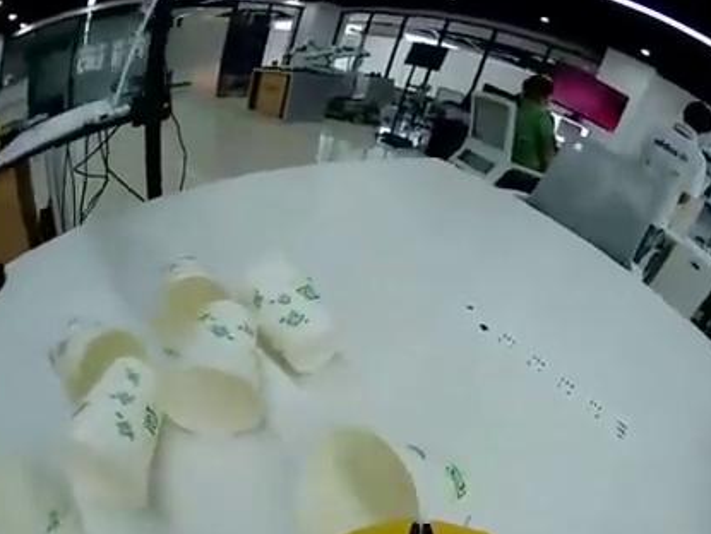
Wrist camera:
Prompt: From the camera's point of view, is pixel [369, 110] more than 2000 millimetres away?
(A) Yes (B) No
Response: (A)

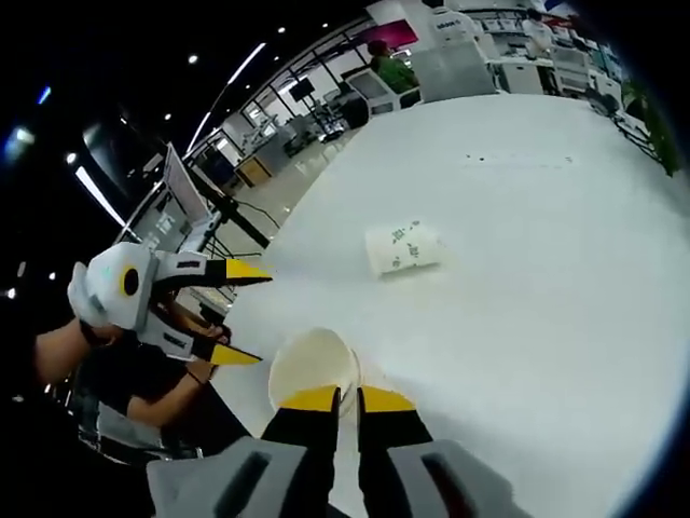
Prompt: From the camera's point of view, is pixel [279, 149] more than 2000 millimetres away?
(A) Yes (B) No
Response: (A)

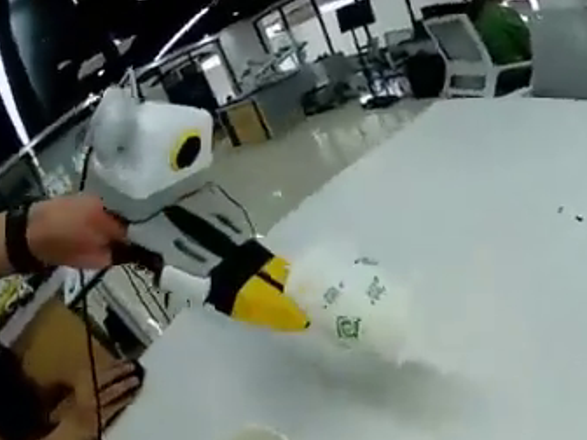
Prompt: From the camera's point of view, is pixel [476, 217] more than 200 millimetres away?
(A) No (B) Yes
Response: (B)

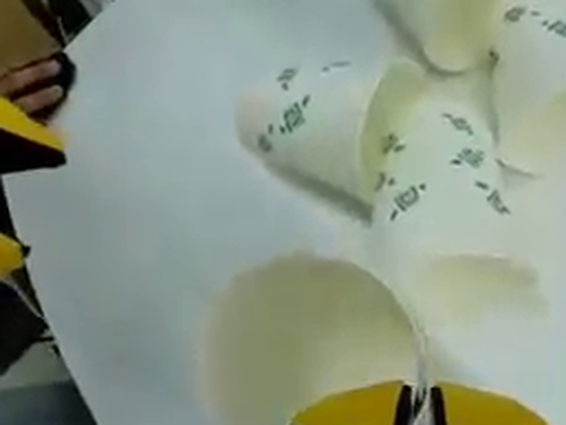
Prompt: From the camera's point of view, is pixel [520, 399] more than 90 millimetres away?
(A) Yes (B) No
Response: (A)

